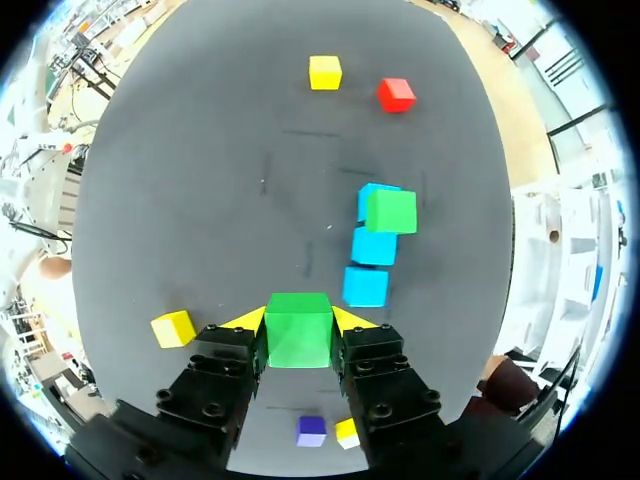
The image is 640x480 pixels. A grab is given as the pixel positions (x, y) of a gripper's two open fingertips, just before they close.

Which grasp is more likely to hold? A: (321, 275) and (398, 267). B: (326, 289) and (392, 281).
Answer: B

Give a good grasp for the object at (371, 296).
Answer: [[323, 280], [396, 285]]

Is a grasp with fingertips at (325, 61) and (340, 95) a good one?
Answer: Yes

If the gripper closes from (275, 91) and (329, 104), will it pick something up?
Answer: No

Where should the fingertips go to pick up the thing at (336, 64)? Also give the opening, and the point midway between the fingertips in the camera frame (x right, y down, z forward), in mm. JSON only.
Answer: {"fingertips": [[299, 77], [346, 77]], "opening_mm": 54, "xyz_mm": [20, -177, 192]}

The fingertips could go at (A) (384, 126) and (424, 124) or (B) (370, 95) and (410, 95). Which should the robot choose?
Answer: B

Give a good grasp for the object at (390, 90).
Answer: [[363, 99], [414, 93]]

